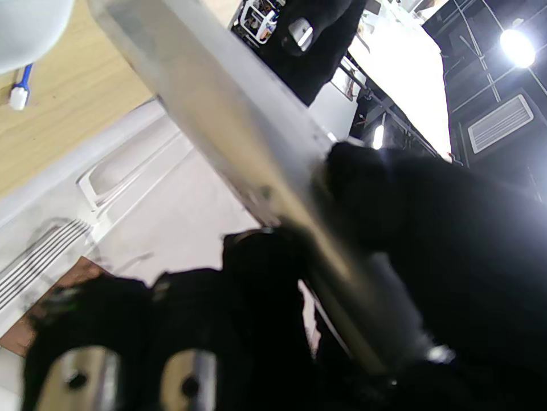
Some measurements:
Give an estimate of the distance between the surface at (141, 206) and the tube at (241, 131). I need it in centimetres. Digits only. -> 61
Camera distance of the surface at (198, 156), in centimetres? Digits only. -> 78
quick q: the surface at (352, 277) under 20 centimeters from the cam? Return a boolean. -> True
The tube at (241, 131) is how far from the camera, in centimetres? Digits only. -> 10
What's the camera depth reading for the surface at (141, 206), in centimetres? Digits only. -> 65
